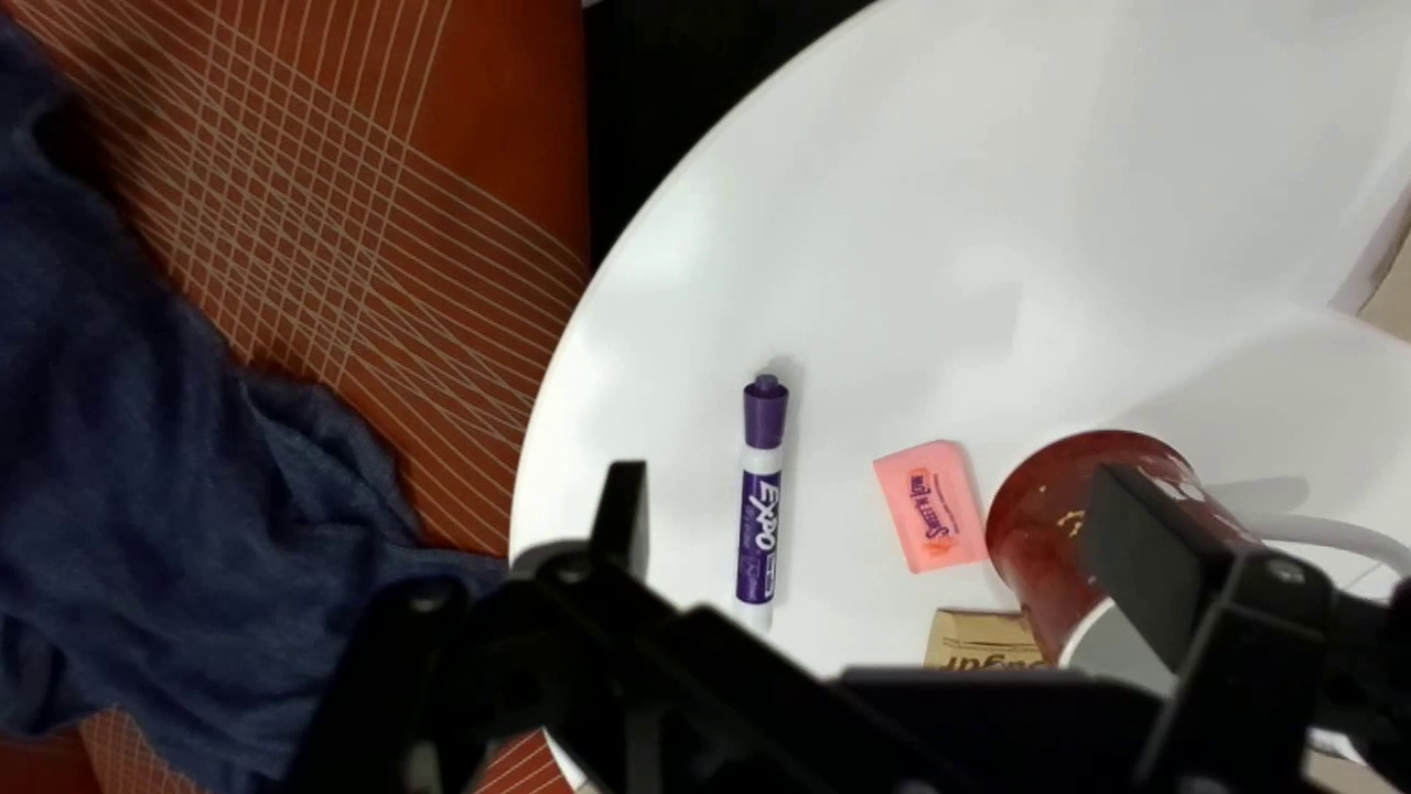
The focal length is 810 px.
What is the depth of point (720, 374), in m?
0.327
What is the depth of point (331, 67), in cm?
52.4
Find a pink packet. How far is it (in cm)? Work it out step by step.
Location: (932, 505)
Opposite edges: (893, 520), (974, 495)
Span in the image = √((974 − 893)² + (520 − 495)²) = 85 px
Physical span ≈ 3.6 cm
Depth = focal length × physical span ÷ span in the image = 810 × 3.6 ÷ 85 = 34.3 cm
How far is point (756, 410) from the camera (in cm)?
31.7
